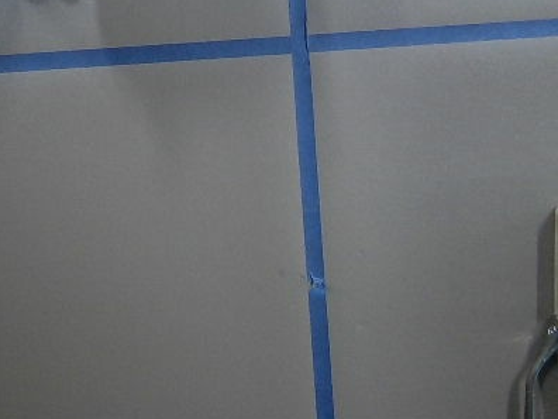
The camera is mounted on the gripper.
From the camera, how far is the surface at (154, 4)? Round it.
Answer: Depth: 36 cm.
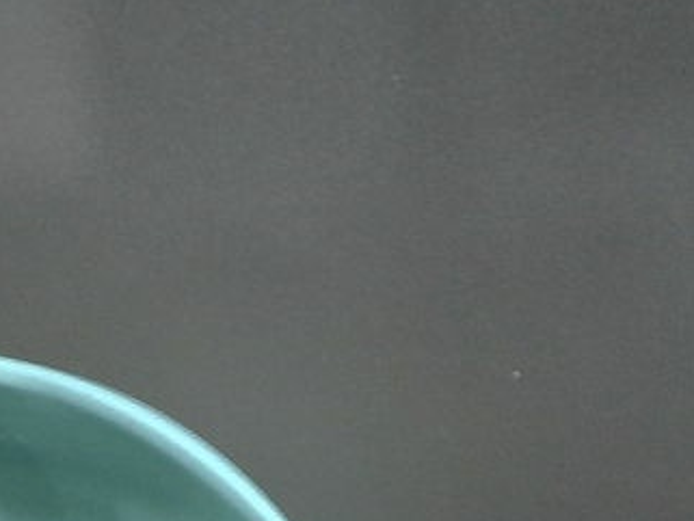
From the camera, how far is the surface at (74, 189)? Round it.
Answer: Depth: 18 cm.
